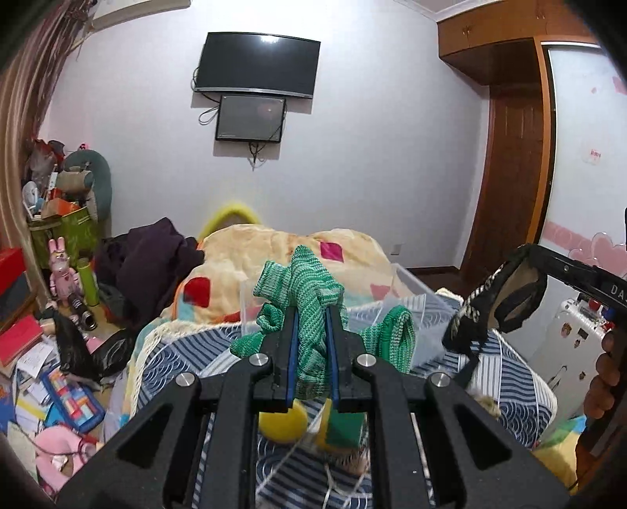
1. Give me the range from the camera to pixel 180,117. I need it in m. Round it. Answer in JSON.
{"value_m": 1.14}
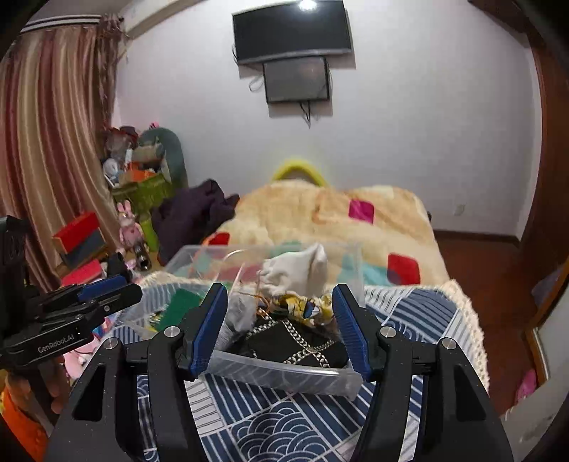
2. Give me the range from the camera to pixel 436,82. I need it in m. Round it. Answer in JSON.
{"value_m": 0.87}
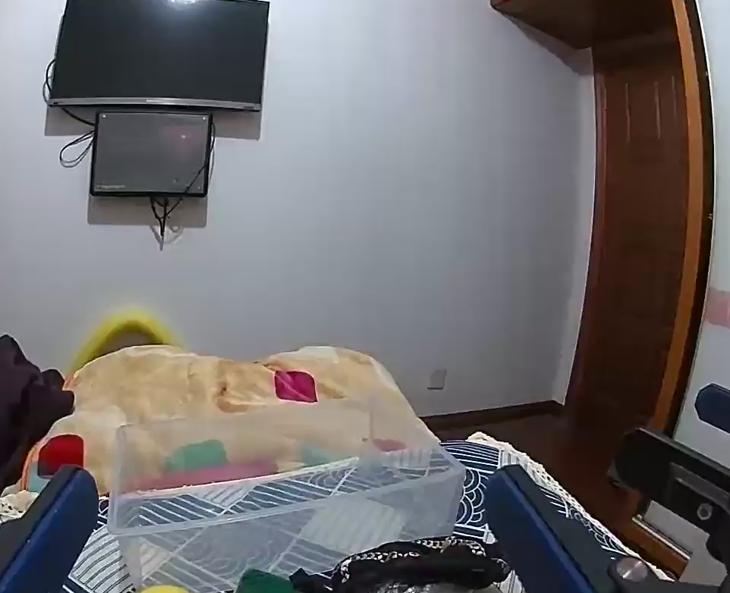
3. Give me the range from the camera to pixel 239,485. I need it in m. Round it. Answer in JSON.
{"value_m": 0.41}
